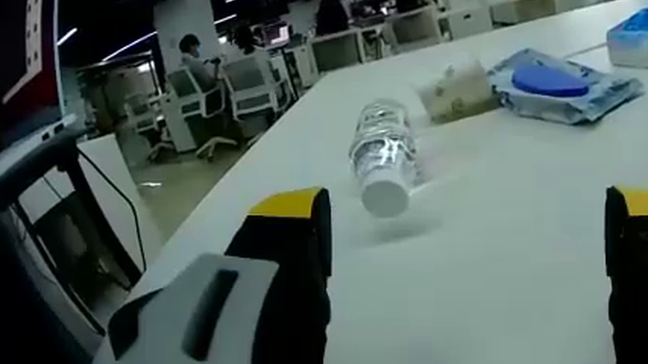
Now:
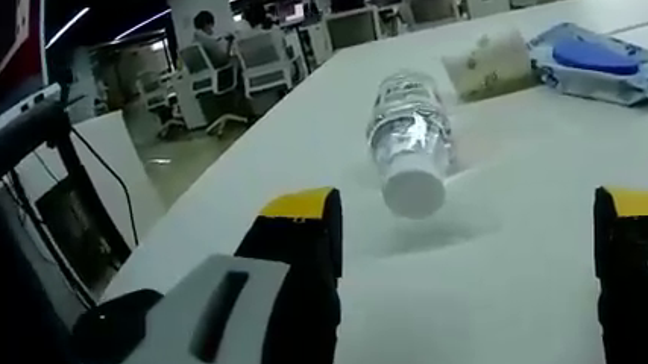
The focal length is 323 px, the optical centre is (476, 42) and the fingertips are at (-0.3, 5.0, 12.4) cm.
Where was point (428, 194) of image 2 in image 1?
[397, 199]
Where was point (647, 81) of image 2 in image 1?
[588, 103]
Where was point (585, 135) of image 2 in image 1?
[532, 151]
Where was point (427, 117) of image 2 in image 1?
[395, 140]
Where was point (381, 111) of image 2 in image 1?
[360, 135]
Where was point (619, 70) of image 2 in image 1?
[570, 92]
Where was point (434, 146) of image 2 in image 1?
[401, 162]
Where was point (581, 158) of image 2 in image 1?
[530, 171]
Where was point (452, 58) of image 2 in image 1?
[422, 87]
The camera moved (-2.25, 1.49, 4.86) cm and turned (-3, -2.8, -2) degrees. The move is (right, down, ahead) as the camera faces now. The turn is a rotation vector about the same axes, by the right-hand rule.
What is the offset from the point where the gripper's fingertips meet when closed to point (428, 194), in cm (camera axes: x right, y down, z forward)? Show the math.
Match in image 1: (397, 199)
Lens distortion: too large to triangulate
Depth by eye ≈ 14.8 cm
Right of the camera ≈ -2.4 cm
Down from the camera ≈ 7.7 cm
Offset = (right, down, depth) - fingertips = (-2.4, 7.7, 14.8) - (-0.3, 5.0, 12.4) = (-2.1, 2.7, 2.4) cm
Between the fingers? no
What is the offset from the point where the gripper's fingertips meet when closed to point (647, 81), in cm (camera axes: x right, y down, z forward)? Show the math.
Match in image 1: (588, 103)
Lens distortion: too large to triangulate
Depth by eye ≈ 24.4 cm
Right of the camera ≈ 14.4 cm
Down from the camera ≈ 3.3 cm
Offset = (right, down, depth) - fingertips = (14.4, 3.3, 24.4) - (-0.3, 5.0, 12.4) = (14.7, -1.7, 12.0) cm
Between the fingers? no
